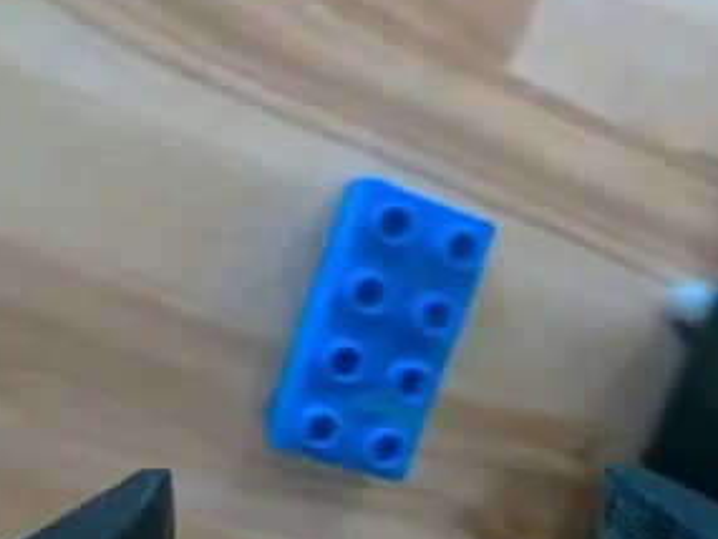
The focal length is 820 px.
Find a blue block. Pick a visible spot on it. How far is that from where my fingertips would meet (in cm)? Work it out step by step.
Where the fingertips would meet: pixel (395, 500), depth ≈ 10.9 cm
Blue block: pixel (406, 253), depth ≈ 18.5 cm
Ahead = object depth − fingertip depth = 18.5 − 10.9 = 7.6 cm
Right of the fingertips ≈ 1.0 cm
Down from the fingertips ≈ -4.3 cm
Distance = √(ahead² + right² + down²) = √(7.6² + 1.0² + (-4.3)²) = 8.8 cm
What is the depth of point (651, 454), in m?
0.204
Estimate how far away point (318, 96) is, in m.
0.195
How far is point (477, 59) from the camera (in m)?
0.201
